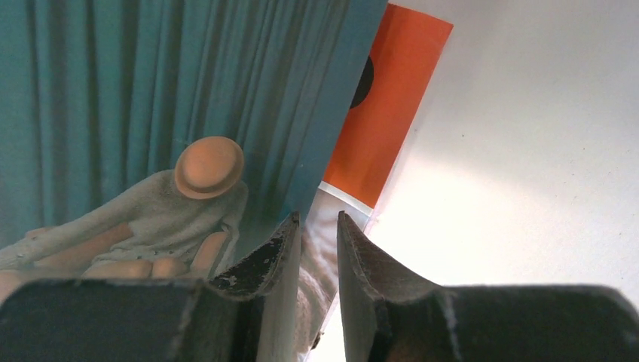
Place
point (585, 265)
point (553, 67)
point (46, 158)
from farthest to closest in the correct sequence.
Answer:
point (46, 158) > point (585, 265) > point (553, 67)

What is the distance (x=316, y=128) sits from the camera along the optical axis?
0.518 feet

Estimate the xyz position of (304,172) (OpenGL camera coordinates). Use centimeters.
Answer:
(-0.9, 0.5, -16.7)

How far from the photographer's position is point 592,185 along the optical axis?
0.16 m

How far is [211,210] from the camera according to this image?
0.16m

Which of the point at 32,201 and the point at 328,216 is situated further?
the point at 32,201

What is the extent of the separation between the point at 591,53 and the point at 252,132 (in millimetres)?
161

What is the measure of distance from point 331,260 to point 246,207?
5.4 cm

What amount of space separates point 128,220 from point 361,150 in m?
0.12

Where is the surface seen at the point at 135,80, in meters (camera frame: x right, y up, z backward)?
(-0.104, 0.056, -0.179)

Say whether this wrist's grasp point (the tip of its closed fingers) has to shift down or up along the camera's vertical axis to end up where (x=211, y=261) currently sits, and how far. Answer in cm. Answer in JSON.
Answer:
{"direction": "down", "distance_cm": 2.4}

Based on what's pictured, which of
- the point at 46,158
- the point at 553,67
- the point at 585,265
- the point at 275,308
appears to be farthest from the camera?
the point at 46,158

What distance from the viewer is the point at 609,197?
0.16 meters

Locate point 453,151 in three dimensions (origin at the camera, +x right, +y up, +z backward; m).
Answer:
(0.069, 0.015, -0.172)

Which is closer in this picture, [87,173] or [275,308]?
[275,308]

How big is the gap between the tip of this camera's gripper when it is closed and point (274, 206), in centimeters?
3.7

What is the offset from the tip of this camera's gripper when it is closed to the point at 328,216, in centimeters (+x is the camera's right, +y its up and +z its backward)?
(0.5, -0.2, -2.1)

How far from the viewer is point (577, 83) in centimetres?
14.7

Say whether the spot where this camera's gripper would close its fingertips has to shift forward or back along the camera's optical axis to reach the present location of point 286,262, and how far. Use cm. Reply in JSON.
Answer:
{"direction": "back", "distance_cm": 5.8}

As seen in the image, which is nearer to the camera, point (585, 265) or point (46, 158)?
point (585, 265)

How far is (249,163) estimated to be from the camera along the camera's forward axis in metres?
0.17

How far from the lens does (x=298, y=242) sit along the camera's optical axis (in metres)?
0.12

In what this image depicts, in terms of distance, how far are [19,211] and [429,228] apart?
0.26m

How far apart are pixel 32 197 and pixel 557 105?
1.007 ft

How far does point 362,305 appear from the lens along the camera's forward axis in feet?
0.21

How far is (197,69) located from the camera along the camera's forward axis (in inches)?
6.67

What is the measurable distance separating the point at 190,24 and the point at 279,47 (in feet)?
0.16
